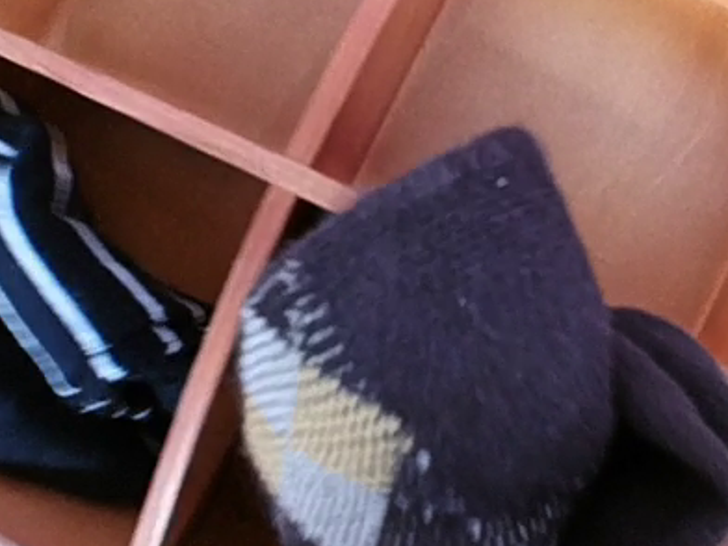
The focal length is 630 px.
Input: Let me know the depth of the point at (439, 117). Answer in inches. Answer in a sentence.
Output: The point at (439, 117) is at a depth of 5.2 inches.
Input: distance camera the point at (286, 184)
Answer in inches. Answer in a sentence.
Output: The scene depth at the point at (286, 184) is 3.5 inches.
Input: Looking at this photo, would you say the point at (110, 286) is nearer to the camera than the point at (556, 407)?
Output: No.
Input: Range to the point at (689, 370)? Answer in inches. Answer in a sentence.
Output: The depth of the point at (689, 370) is 3.0 inches.
